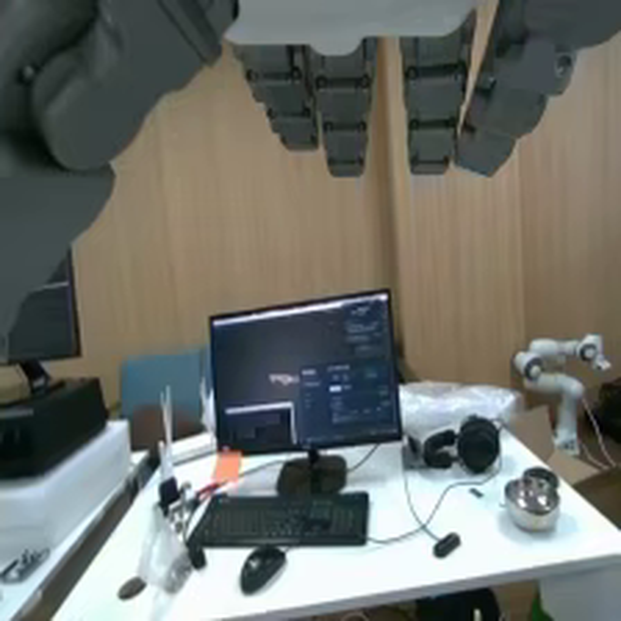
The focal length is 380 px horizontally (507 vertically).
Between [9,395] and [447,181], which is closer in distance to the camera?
[9,395]

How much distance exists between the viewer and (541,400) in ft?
9.00

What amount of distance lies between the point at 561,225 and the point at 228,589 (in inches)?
118.29

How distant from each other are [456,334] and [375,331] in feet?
5.57

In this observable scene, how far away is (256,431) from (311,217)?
183.8 centimetres

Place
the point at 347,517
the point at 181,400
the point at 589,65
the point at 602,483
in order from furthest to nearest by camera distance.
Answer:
the point at 589,65 > the point at 181,400 > the point at 602,483 > the point at 347,517

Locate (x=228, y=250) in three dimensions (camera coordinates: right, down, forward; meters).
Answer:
(-0.636, -0.322, 2.816)

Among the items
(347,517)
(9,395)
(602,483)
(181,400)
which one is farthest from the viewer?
(181,400)

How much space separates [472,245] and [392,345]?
5.676 ft

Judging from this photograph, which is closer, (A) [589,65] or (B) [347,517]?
(B) [347,517]

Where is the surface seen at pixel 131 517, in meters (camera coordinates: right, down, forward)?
(-0.528, 0.454, 1.089)

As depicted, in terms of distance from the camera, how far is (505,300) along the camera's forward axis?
2.57m

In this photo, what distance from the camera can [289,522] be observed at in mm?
949

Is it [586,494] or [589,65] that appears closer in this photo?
[586,494]

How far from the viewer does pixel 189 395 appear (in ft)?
8.12

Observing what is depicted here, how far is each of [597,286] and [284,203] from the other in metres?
2.41

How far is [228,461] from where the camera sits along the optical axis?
111.6 centimetres

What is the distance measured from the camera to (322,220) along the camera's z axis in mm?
2789

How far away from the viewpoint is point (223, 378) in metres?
1.15

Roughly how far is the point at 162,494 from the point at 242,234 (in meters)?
1.89

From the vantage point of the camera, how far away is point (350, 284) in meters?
2.84

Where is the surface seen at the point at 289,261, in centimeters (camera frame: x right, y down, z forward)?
(-18.4, -26.0, 282.1)

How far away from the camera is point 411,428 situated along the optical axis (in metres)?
1.14
